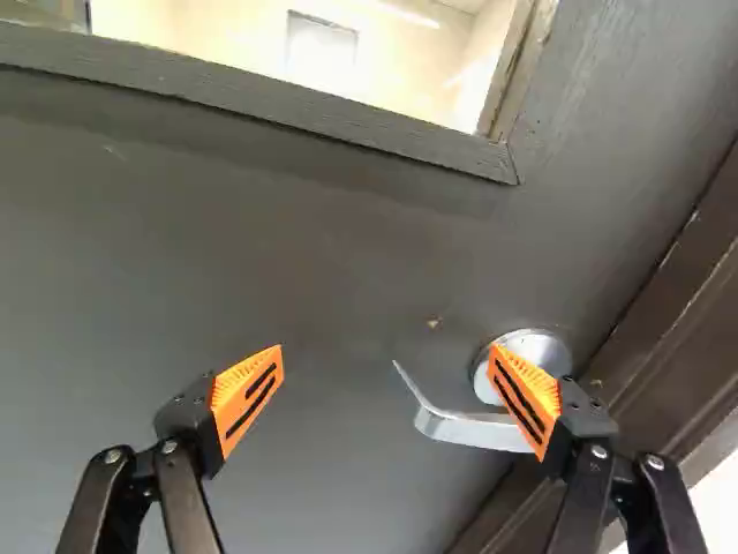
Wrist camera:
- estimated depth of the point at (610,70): 5.9 in
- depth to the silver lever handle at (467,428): 7.1 in
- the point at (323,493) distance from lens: 12.5 in
